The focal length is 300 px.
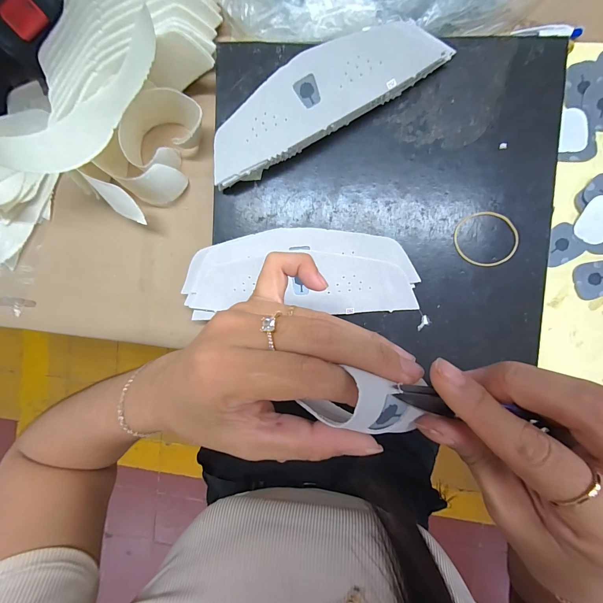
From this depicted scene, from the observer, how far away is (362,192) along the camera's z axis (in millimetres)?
267

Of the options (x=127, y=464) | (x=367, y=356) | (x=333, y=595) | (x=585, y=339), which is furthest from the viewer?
(x=127, y=464)

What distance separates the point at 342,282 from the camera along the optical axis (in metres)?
0.26

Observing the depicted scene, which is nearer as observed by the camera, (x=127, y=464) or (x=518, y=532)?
(x=518, y=532)

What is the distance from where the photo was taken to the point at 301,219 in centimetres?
27.4

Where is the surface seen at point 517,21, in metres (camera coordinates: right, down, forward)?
(0.194, -0.251, 0.266)

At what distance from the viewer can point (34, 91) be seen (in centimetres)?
31.3

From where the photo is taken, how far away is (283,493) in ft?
1.07

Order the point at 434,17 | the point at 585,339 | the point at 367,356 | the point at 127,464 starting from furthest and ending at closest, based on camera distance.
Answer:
the point at 127,464, the point at 585,339, the point at 434,17, the point at 367,356

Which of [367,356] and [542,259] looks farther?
[542,259]

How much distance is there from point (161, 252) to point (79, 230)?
0.10 metres

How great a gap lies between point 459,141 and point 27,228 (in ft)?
1.45

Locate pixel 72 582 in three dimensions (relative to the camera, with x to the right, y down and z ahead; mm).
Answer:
(-141, 173, 182)

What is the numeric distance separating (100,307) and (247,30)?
31.1cm

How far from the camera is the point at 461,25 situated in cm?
26.1

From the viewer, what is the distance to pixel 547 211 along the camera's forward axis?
0.830 feet

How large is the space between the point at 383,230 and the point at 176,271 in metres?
0.21

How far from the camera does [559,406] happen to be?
105 millimetres

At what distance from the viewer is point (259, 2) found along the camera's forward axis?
0.860 ft

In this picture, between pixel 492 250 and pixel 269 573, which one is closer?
pixel 269 573

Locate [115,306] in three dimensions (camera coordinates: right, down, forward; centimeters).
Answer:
(-20.0, 0.5, 31.9)

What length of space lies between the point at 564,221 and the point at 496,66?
0.483 ft

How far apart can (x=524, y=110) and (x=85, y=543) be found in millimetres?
490
